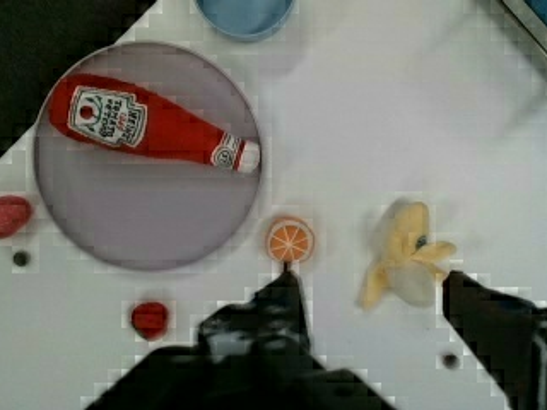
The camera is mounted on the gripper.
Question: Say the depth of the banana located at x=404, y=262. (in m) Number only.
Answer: 0.611

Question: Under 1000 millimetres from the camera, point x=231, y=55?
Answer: Yes

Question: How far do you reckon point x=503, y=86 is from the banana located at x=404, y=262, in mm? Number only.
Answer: 237

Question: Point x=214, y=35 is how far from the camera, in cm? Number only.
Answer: 60.6

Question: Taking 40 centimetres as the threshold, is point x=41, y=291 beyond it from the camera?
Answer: Yes

